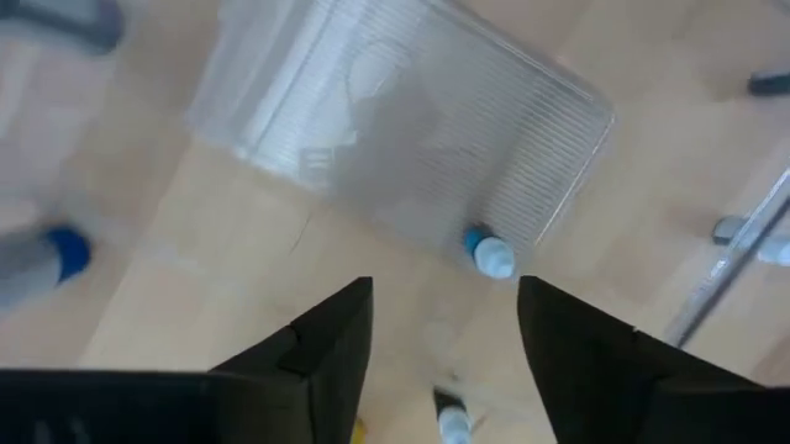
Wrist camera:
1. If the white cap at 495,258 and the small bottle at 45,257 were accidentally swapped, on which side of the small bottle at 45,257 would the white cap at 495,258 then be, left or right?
left
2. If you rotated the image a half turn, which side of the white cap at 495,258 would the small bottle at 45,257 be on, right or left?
right
